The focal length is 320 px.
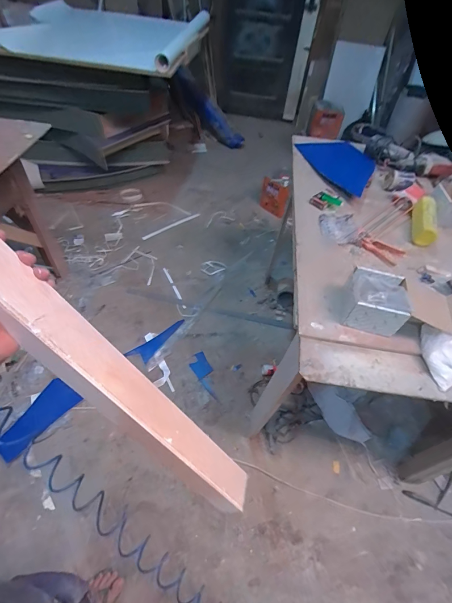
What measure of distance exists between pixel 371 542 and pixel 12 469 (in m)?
1.391

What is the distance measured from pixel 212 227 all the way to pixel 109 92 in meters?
0.962

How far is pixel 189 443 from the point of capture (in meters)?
0.525

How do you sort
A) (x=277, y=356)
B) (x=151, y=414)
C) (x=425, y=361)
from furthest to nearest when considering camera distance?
(x=277, y=356) → (x=425, y=361) → (x=151, y=414)

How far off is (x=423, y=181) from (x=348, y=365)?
893 millimetres

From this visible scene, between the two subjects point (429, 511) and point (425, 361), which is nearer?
point (425, 361)

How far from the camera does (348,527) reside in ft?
3.921

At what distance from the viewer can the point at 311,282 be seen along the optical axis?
34.49 inches

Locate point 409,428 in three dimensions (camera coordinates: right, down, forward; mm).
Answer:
(770, 538, 1343)

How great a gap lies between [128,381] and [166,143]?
240.5 centimetres

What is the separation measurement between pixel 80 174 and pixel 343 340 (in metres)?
2.189

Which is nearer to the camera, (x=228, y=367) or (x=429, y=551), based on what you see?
(x=429, y=551)

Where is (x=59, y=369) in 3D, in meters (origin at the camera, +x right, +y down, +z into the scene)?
(-0.791, 0.326, 1.503)

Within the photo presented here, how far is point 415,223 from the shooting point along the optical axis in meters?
1.002

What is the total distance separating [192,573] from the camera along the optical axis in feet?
3.442

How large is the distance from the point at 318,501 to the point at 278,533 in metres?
0.198

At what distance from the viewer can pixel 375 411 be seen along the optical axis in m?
1.434

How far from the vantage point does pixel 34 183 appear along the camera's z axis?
2427 mm

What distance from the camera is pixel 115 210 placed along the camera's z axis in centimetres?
232.5

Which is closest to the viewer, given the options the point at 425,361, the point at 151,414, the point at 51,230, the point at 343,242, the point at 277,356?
the point at 151,414

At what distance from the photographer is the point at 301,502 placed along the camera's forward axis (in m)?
1.227

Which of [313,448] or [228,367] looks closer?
[313,448]

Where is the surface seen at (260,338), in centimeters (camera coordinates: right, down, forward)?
(18.6, 20.0, 169.9)
